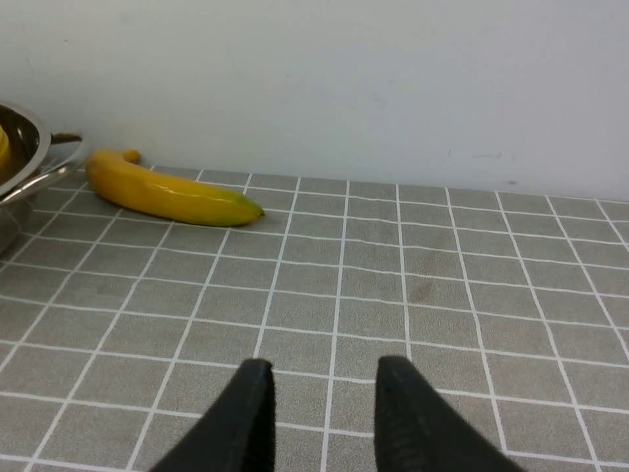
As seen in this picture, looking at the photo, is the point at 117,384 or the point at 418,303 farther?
the point at 418,303

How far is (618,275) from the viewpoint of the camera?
43.5 centimetres

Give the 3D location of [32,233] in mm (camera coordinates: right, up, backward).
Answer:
(-209, 2, -435)

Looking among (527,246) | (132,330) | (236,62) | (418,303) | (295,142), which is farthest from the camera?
(295,142)

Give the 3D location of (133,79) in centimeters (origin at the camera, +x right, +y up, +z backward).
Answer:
(-15.7, 13.6, -51.3)

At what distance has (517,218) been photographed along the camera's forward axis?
501mm

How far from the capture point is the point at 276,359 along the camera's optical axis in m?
0.34

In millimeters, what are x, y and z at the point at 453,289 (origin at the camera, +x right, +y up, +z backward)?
(95, -36, -407)

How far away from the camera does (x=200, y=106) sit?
0.52m

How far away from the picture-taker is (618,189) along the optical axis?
54.9cm

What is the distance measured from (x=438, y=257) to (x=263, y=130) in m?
0.20

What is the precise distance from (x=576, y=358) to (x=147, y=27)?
0.40 meters

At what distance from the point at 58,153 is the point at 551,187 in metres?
0.42

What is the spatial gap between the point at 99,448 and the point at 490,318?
0.24 m

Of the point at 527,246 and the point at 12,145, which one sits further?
the point at 527,246

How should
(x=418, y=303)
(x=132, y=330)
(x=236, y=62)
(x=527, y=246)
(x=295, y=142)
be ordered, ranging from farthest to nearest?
(x=295, y=142) > (x=236, y=62) > (x=527, y=246) > (x=418, y=303) > (x=132, y=330)

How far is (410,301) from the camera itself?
1.287 feet

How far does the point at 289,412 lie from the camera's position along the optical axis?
0.998ft

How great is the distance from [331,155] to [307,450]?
12.47 inches

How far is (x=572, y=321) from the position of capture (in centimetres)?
38.5

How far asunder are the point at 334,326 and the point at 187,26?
281mm

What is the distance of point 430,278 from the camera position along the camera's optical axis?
41.7cm

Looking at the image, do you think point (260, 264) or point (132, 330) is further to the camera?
point (260, 264)
